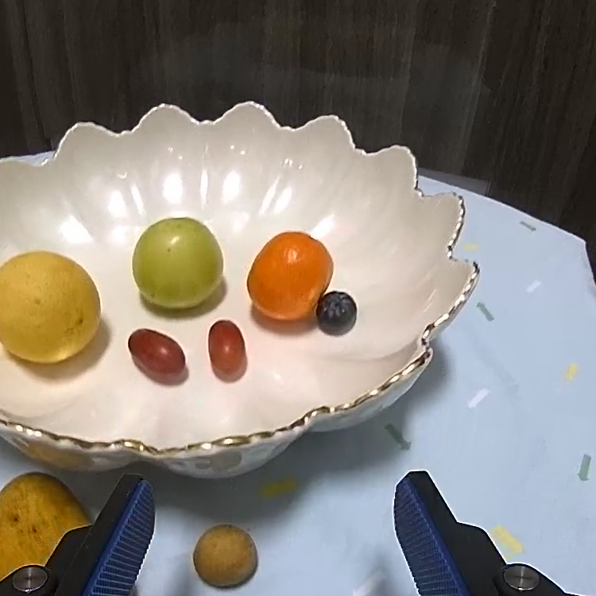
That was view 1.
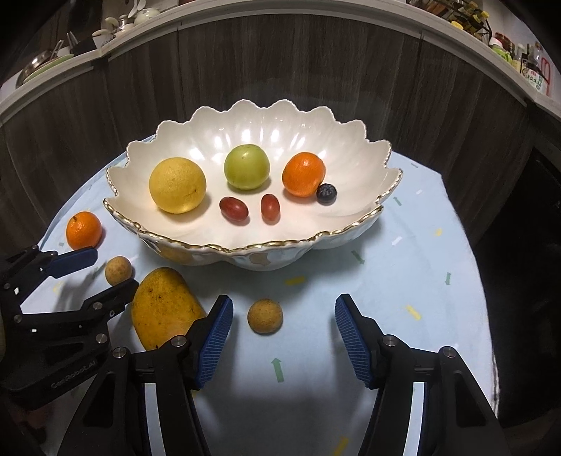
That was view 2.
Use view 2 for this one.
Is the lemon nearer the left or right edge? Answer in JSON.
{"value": "left"}
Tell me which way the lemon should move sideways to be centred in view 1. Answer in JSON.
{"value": "right"}
